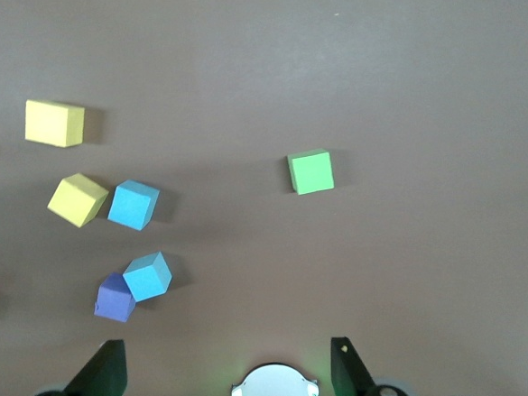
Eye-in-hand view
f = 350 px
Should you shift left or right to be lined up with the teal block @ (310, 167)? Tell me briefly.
To line up with the teal block @ (310, 167), the gripper must shift right.
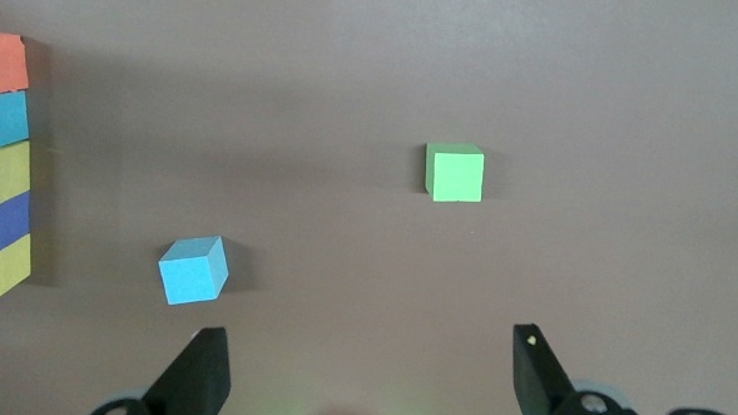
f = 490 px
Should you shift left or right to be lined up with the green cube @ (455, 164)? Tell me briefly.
To line up with the green cube @ (455, 164), the gripper must shift right.
